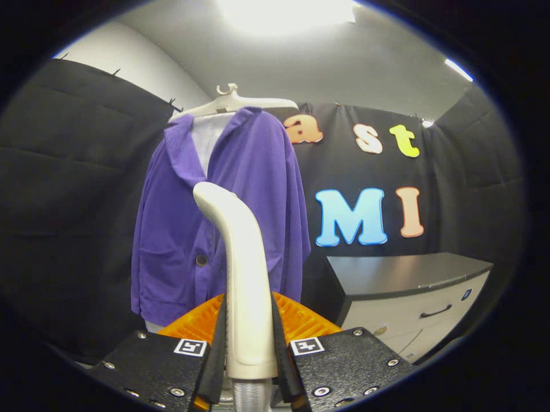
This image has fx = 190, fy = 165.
camera to the purple cardigan seen at (174, 228) distance pls
In centimeters, please. Leave out the unit.
33.8

How far is the purple cardigan seen at (174, 228) from the spot at pixel (259, 333) (centimeters)? Leave out the unit.
32.4

what depth is the spot at pixel (298, 277) at
In centimeters, please. Leave out the unit.
32.7

For my depth test, please say which of the spot at pixel (124, 142) and the spot at pixel (157, 267) is the farther object.
spot at pixel (124, 142)

What is the depth value of the spot at pixel (336, 117) (centimeters)? Leave out the unit.
102.8

Tell me the distance from the viewpoint to the spot at pixel (321, 189). In centimeters, please. Leave out the unit.
91.7

depth from camera for the spot at pixel (259, 333)
In centimeters, please. Leave out the unit.
8.2

Distance of the spot at pixel (402, 187) from the lens (centimeters)? Leave out the unit.
84.6

